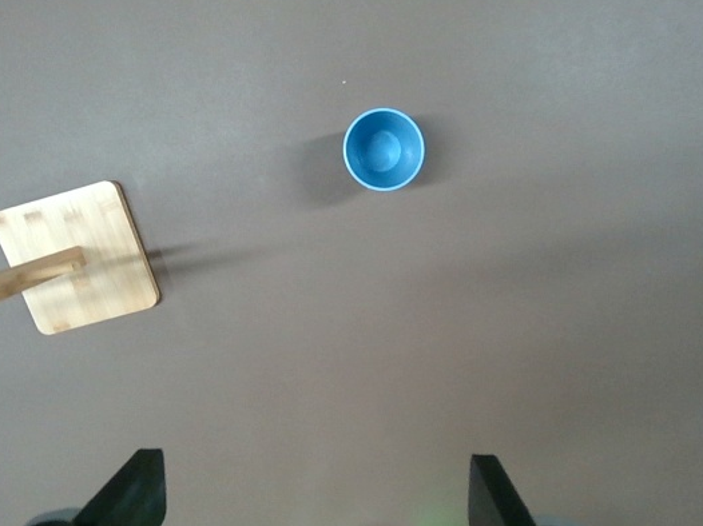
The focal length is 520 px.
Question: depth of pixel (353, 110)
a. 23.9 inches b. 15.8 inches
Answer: a

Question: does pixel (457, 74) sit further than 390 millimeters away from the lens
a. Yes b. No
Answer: a

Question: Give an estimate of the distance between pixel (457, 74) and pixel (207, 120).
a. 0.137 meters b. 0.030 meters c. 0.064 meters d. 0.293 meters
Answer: d

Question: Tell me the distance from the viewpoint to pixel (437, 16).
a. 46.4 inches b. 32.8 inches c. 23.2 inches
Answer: c

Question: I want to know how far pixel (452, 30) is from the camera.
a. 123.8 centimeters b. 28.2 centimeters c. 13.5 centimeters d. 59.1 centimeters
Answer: d

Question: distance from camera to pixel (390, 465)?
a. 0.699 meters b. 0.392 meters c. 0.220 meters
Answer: a

